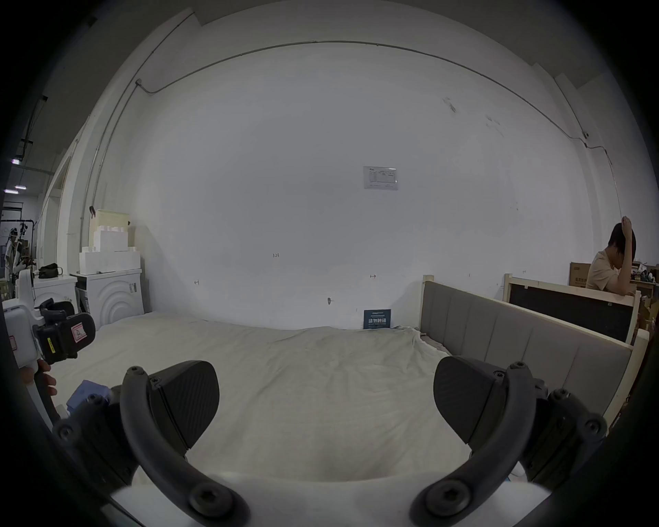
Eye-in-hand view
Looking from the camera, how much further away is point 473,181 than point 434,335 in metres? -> Roughly 0.270 m.
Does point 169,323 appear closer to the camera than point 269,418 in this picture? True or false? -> False.
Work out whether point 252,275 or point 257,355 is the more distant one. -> Point 252,275.
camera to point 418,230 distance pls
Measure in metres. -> Roughly 1.173 m.
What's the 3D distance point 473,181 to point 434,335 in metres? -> Roughly 1.177 m.
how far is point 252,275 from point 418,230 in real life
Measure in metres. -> Roughly 1.122 m.
